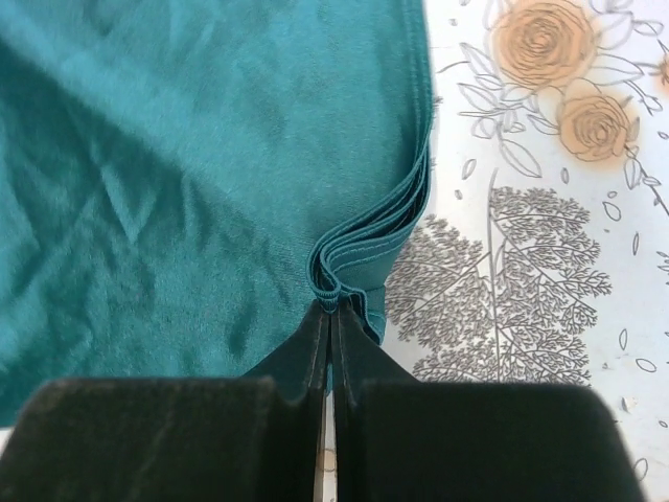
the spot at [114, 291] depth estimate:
7.1 inches
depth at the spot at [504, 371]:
6.3 inches
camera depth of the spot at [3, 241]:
7.7 inches
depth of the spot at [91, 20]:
7.5 inches
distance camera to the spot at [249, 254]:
6.7 inches
